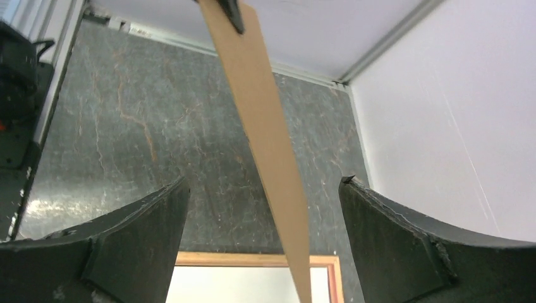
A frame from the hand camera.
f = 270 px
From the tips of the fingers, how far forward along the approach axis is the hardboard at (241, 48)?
Close to 18 cm.

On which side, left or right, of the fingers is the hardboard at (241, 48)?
The answer is left.

